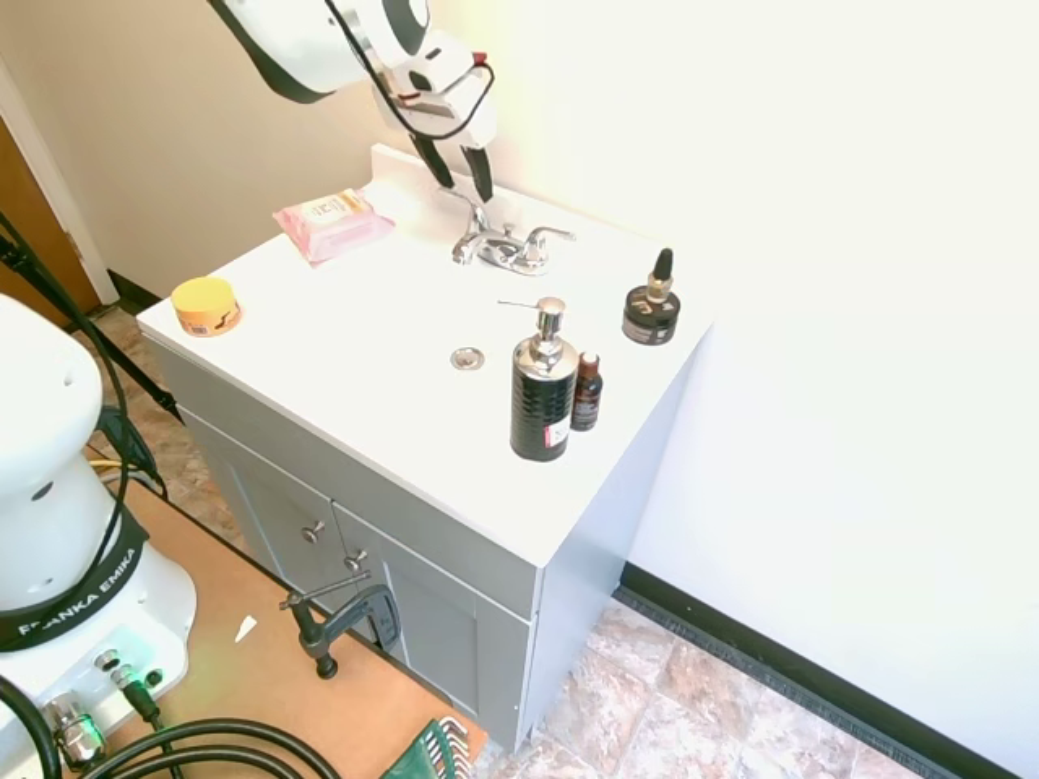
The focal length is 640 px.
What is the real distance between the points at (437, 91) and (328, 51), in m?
0.139
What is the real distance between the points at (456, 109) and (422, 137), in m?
0.147
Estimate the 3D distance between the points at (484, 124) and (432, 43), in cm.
10.4
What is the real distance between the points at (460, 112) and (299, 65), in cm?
18.2
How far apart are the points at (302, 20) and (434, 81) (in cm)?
14.9
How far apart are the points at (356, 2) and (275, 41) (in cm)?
8.7
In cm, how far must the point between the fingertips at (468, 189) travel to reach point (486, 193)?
5.0
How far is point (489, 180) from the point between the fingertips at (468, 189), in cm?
5.6
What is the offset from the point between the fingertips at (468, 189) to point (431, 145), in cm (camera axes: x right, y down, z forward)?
-5.0, -5.3, -2.4
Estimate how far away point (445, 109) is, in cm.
76.7
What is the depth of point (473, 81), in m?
0.736
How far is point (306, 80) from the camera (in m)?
0.651
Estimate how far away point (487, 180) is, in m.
0.859
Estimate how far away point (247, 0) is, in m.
0.563
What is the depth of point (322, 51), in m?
0.629
